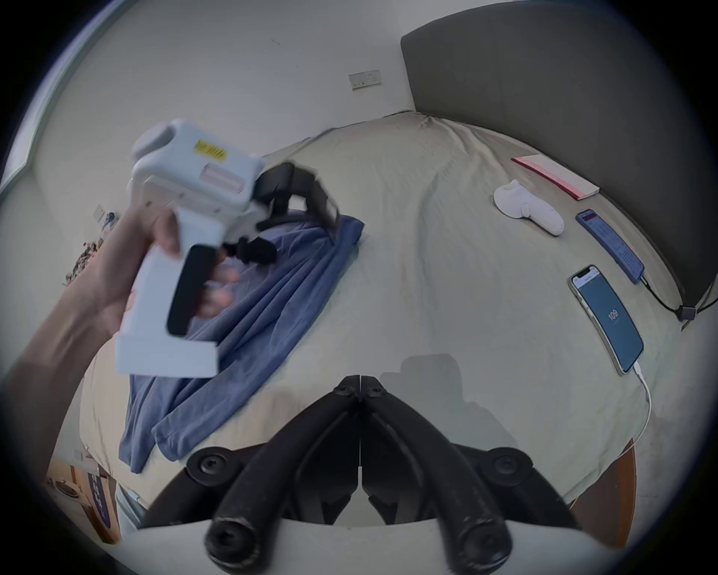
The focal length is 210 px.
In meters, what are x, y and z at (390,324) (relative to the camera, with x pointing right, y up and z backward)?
(0.033, -0.039, -0.222)

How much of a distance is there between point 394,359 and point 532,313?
0.161m

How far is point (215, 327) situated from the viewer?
0.824 ft

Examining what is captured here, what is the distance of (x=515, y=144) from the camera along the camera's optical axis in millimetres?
446

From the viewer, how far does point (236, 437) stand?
173 millimetres

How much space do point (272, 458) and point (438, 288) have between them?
226 mm

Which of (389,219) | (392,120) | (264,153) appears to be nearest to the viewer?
(389,219)

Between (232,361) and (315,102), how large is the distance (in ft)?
4.317

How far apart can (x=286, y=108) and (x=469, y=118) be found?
95.2 centimetres

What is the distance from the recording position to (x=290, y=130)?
0.980m

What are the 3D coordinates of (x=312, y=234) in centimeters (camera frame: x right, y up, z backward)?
(-7.0, 8.0, -31.0)

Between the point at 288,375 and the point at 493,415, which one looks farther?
the point at 288,375

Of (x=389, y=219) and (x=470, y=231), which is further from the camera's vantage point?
(x=389, y=219)

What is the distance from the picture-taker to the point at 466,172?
0.383 m

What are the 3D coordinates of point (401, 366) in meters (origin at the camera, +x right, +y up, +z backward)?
(0.041, -0.075, -0.191)

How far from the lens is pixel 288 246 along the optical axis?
31.3 centimetres

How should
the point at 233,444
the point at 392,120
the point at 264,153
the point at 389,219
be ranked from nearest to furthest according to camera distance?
the point at 233,444
the point at 389,219
the point at 392,120
the point at 264,153

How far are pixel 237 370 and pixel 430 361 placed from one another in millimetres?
226

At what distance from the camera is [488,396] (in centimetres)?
15.1

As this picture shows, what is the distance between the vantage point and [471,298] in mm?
215

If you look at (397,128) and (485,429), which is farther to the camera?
(397,128)

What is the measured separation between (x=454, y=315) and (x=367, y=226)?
19.9 centimetres

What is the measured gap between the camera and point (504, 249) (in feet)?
0.796
